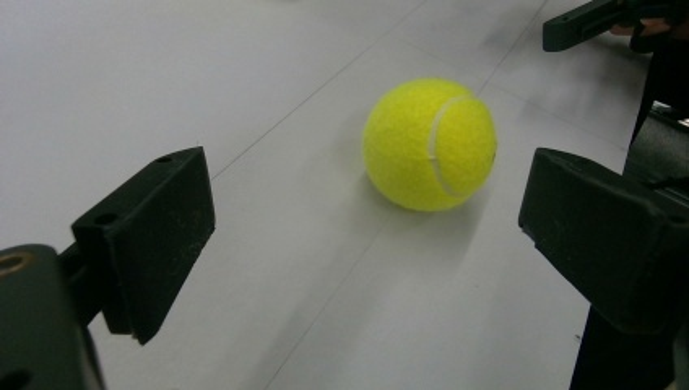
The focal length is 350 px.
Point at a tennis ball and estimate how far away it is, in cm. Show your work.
Location: (429, 132)
Opposite edges: (363, 144), (496, 144)
Size in pixels = 496 - 363 = 133 px
Real size ~ 6.2 cm
Depth = focal length * real size / size in pixels = 350 * 6.2 / 133 = 16.3 cm
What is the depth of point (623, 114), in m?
0.269
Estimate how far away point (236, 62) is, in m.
0.253
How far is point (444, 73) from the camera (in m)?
0.274
